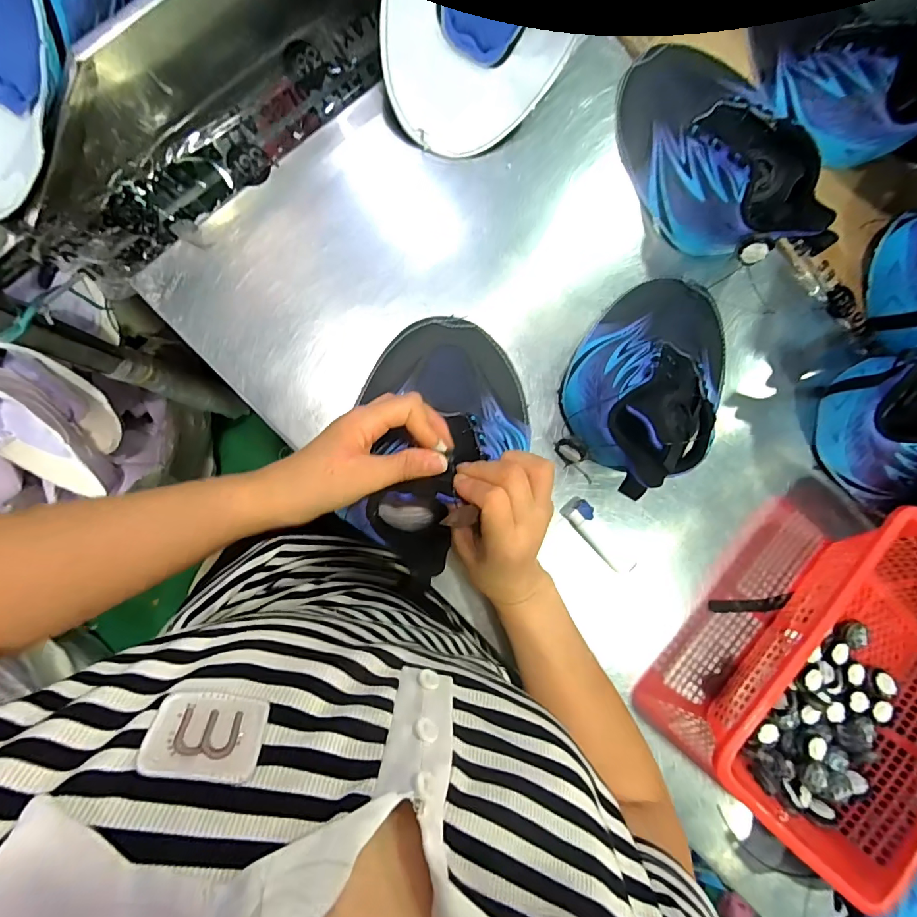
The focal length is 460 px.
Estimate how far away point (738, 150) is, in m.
0.379
